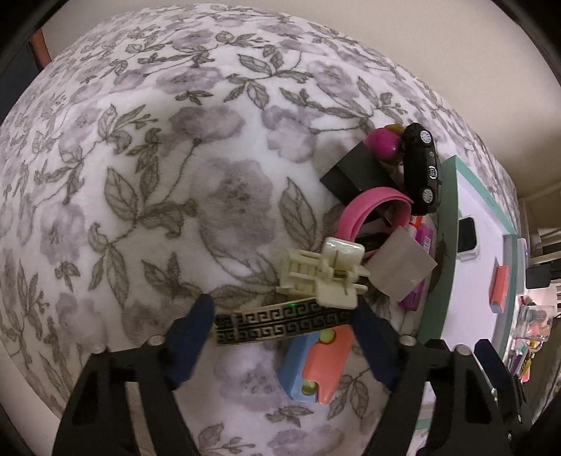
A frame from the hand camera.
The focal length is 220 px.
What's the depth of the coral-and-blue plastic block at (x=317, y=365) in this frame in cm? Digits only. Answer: 11.9
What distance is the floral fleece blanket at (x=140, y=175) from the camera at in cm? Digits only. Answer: 13.9
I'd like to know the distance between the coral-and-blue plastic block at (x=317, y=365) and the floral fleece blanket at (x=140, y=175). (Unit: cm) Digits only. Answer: 18.8
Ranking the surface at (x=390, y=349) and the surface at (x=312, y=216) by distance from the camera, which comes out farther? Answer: surface at (x=312, y=216)
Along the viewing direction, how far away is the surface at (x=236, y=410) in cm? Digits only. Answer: 12.0
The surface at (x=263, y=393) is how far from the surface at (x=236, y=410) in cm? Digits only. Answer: 2.6
